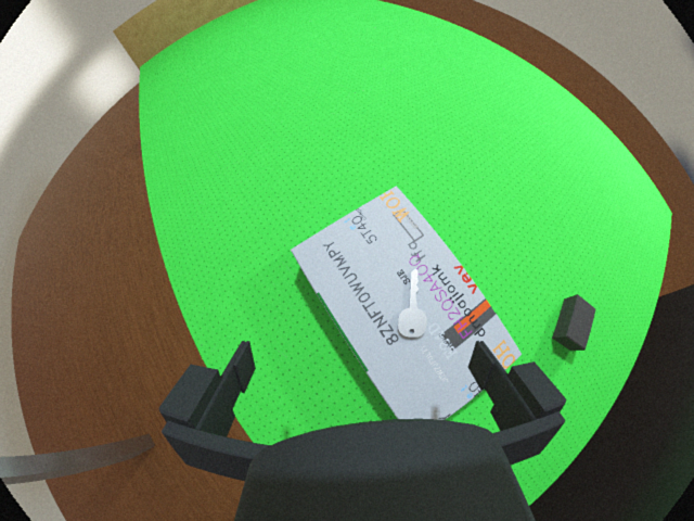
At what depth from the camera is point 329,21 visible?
0.472 m

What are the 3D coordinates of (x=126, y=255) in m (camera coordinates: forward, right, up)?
(1.148, -1.353, 0.030)

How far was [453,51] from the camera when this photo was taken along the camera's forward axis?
14.73 inches

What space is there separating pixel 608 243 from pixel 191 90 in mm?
837

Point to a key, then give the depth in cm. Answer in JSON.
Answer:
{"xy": [412, 314], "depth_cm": 18.7}

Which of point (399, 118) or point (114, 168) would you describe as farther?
point (114, 168)

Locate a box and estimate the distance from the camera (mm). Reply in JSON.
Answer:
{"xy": [375, 296], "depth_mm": 198}

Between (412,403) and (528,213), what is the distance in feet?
0.810

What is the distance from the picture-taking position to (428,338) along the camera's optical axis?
18.3cm

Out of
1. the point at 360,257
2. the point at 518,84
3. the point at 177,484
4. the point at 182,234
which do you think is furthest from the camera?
the point at 177,484

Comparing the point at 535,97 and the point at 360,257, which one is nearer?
the point at 360,257

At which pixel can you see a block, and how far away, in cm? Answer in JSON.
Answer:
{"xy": [574, 323], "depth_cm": 17.7}

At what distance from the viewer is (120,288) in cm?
108.1

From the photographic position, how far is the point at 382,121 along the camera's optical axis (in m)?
0.308

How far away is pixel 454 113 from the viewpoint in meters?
0.305

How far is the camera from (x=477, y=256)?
23.7 centimetres

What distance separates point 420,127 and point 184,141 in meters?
0.385

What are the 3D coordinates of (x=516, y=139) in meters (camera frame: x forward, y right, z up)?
(0.283, 0.247, 0.176)

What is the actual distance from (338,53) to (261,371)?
1.799ft

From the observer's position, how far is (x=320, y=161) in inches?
11.54
